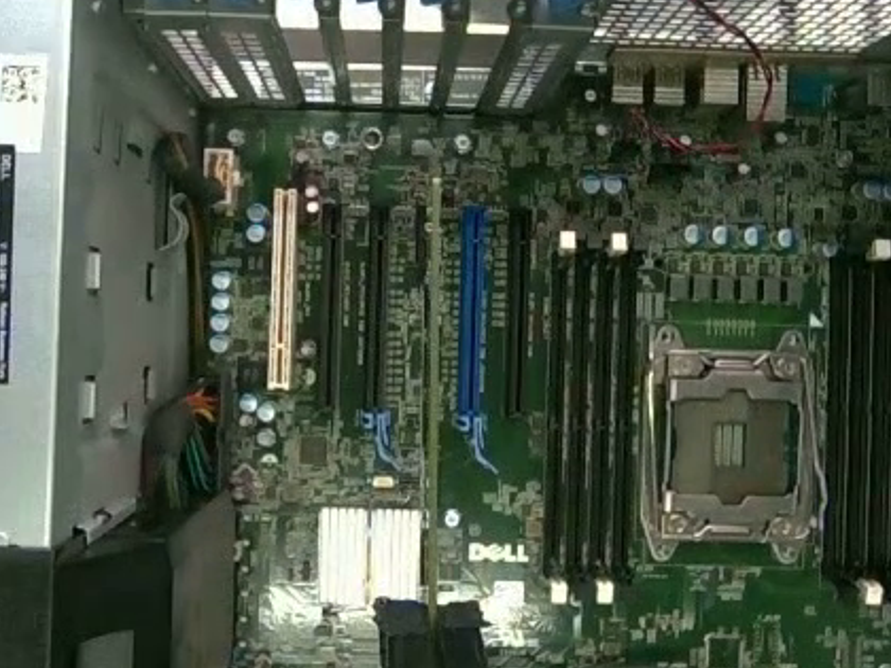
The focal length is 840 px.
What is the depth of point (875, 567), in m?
0.362
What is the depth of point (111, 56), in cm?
25.5
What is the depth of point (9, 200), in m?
0.222
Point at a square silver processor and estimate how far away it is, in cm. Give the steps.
Position in the image: (732, 471)
Edges: (730, 542), (736, 351)
Size in the image = sqrt((736 - 730)^2 + (542 - 351)^2) = 191 px
Actual size ≈ 8.3 cm
Depth = focal length * actual size / size in the image = 840 * 8.3 / 191 = 36.5 cm
